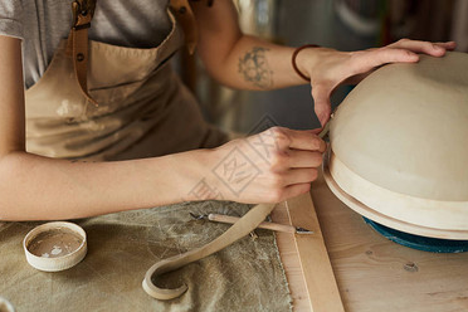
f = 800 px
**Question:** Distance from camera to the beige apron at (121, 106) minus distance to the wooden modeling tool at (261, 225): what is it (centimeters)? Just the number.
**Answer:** 21.3

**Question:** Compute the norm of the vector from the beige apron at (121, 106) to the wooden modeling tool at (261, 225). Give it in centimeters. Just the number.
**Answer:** 32.6

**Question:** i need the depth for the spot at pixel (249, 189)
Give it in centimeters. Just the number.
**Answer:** 86.5

